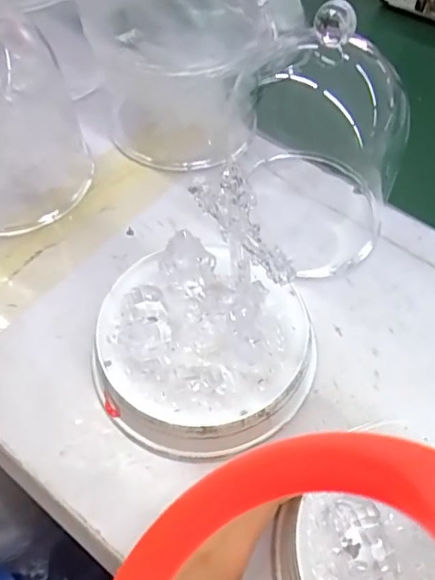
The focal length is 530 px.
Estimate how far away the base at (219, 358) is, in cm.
35.3
